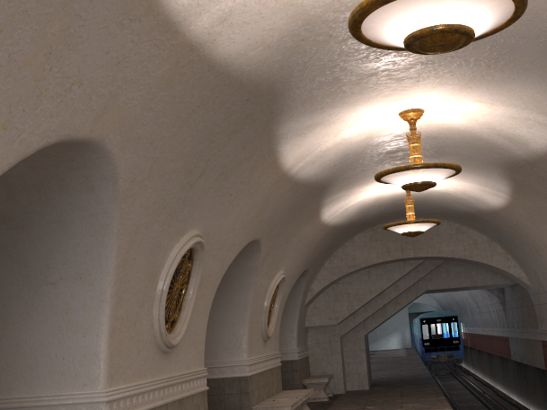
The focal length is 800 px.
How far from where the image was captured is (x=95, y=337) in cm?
639

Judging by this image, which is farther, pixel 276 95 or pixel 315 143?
pixel 315 143

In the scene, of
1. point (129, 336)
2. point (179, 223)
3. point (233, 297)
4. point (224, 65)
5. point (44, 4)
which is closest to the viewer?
point (44, 4)

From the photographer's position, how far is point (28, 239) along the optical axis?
6234 millimetres

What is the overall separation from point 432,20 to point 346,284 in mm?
15600

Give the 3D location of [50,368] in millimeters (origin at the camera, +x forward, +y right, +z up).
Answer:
(6427, -1773, -1301)

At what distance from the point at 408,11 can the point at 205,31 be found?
5.13 ft

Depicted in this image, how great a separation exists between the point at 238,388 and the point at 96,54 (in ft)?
27.9

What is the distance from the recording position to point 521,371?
23.1 m

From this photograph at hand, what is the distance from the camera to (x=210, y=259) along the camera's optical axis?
29.9 feet

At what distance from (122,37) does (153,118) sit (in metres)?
1.15

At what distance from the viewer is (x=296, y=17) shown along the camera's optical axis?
5828 millimetres

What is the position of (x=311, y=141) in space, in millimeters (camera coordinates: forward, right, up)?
(9163, 436, 736)

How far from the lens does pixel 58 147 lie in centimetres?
521

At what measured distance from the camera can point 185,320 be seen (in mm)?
8418

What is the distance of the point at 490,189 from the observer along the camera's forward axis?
1338 cm

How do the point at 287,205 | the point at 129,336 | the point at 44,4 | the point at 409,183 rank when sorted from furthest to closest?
the point at 287,205 > the point at 409,183 > the point at 129,336 > the point at 44,4

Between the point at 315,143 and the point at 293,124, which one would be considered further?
the point at 315,143

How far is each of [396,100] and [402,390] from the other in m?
12.2

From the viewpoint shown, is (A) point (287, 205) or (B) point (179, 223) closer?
(B) point (179, 223)

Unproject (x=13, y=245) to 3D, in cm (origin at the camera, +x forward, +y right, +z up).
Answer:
(627, -202, -31)

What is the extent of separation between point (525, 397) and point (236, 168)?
17.5m

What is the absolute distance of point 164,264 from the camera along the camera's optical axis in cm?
752
